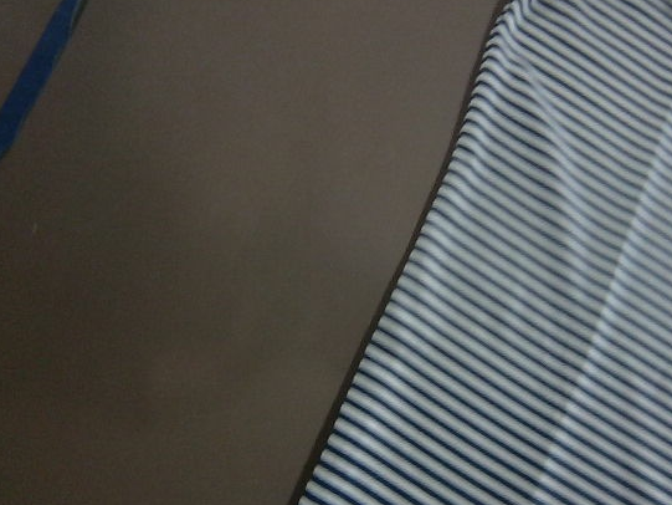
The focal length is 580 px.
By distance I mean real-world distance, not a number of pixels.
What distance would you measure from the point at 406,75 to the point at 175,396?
0.171 meters

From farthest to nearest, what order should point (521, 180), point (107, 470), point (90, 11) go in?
point (521, 180), point (90, 11), point (107, 470)

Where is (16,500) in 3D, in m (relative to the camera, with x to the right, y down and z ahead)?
(-0.118, 0.091, 0.215)

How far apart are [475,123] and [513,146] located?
0.022 meters

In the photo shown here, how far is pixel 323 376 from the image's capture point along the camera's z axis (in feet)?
0.783

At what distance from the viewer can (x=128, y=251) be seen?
0.234 meters

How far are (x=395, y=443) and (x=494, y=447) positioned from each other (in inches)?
1.80

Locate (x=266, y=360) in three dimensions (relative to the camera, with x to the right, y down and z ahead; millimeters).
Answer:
(-28, 44, 235)

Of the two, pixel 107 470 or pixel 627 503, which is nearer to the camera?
pixel 107 470

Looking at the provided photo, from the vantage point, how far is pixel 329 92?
0.841 feet

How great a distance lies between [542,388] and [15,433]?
0.217 m

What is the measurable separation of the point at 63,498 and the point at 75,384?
4.1 centimetres

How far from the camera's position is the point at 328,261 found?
9.67 inches

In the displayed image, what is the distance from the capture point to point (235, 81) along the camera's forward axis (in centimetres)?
25.0

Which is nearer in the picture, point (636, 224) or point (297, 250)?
point (297, 250)

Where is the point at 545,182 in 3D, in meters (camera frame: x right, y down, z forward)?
(0.099, -0.033, 0.271)

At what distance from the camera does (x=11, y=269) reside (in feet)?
0.744

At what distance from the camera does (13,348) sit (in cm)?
22.2

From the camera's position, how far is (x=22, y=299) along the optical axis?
22.6 centimetres

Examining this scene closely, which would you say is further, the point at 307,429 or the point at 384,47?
the point at 384,47

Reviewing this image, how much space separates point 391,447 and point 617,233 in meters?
0.150

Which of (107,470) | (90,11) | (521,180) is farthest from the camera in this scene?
(521,180)

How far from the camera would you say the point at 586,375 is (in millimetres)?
265
